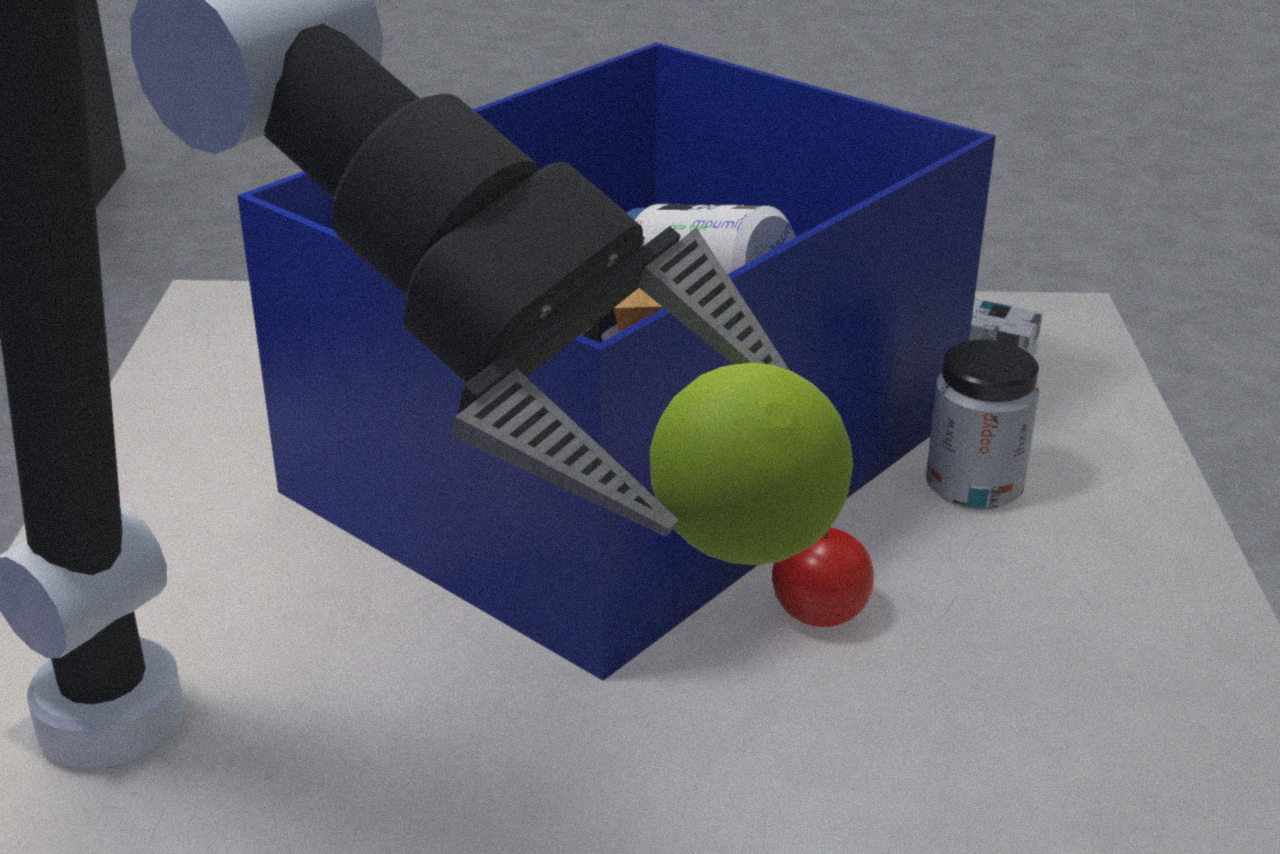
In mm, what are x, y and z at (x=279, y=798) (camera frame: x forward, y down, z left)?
(839, 197, 192)

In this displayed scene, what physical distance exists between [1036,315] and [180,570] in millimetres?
670

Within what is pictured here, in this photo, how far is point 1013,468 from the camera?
41.53 inches

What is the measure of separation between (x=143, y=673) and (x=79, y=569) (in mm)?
93

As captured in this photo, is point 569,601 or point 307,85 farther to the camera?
point 569,601

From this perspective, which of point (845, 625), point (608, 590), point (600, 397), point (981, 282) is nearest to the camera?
point (600, 397)

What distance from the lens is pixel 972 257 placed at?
1.104m

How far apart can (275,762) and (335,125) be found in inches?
17.39

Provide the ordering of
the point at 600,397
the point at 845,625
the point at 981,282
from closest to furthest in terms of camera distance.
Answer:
the point at 600,397, the point at 845,625, the point at 981,282

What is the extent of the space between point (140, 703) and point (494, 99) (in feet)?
10.255

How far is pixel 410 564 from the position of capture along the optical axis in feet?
3.315

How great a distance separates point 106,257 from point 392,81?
8.832ft

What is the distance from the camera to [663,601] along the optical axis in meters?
0.943

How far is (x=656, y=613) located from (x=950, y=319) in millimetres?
328

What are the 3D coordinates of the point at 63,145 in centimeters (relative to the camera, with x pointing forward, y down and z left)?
(66.9, -11.9, 24.4)

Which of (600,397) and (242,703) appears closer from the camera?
(600,397)

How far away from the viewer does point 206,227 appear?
318.5 cm

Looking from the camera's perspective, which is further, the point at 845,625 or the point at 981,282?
the point at 981,282

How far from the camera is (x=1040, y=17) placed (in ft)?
14.500

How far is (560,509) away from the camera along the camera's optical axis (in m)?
0.882

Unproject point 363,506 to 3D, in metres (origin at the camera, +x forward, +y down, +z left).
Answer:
(1.020, 0.051, 0.179)

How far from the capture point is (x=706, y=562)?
966mm

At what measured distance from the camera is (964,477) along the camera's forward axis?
41.62 inches
